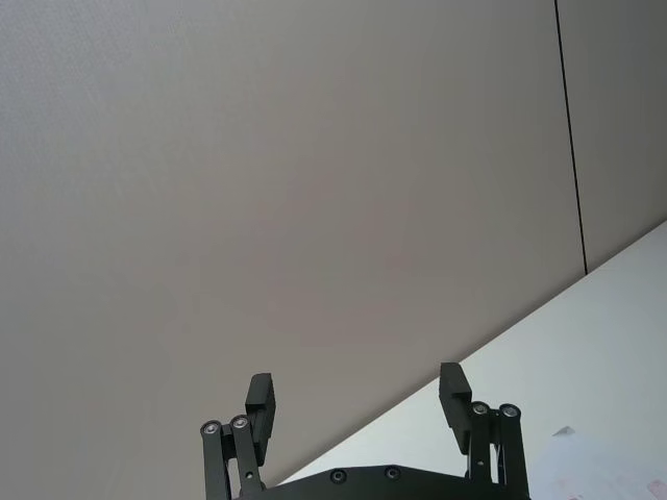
Distance of the point at (228, 273) from the lens? Roughly is fine.
0.30 m.
Of the two, the point at (418, 134) and the point at (84, 466), which is closest to the camera?
The point at (84, 466).
Does the camera see the point at (375, 408) at a greater distance than the point at (300, 51)?
Yes.
What's the camera depth reading for the point at (591, 468)? Roughly is fine.
0.28 m.
